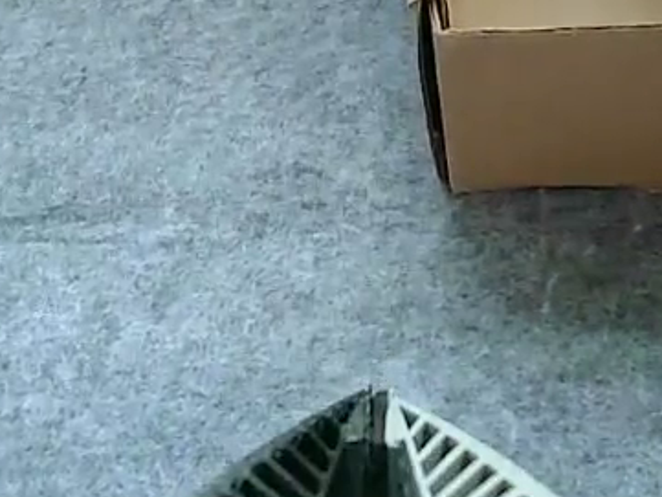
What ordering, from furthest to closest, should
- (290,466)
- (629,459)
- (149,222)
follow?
(149,222), (629,459), (290,466)

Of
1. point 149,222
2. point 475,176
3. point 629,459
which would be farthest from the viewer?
point 149,222

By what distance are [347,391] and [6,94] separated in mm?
143

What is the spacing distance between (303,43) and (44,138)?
7.7 cm

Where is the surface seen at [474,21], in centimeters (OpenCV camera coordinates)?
(4.0, -6.4, 23.3)

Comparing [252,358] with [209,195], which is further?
[209,195]

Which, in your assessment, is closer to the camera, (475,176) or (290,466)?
(290,466)

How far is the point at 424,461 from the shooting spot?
0.107 m

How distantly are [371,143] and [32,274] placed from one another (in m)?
0.093

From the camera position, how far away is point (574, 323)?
184 mm

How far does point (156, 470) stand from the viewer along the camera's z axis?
0.186 m

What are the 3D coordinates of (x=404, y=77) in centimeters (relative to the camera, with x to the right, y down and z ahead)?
(2.0, -4.7, 23.0)

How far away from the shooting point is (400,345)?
0.621 feet

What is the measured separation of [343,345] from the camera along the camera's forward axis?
0.192m

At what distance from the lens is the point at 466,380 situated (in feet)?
0.598

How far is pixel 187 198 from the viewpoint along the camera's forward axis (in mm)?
223

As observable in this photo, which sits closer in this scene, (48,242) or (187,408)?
(187,408)

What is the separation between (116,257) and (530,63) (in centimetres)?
11.8

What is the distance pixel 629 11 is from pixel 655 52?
0.084m

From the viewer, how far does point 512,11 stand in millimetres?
232

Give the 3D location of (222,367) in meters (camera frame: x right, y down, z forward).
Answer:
(-0.025, 0.028, 0.195)

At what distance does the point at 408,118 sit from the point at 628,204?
0.063 meters

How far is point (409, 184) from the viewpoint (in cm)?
21.2
